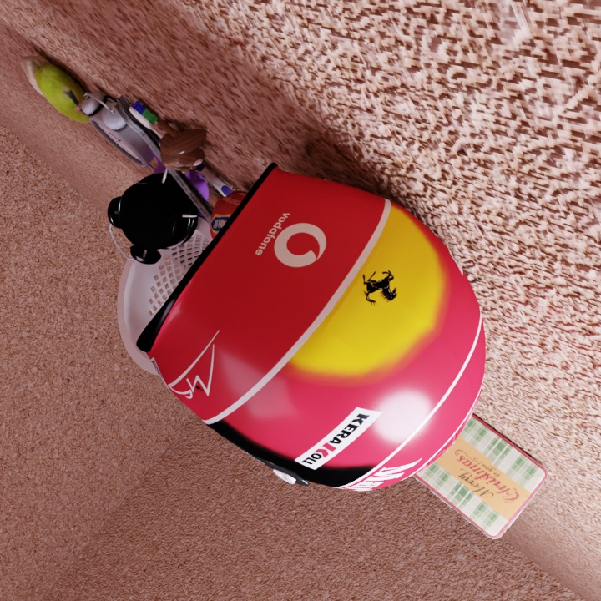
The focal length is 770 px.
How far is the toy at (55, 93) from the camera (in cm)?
99.7
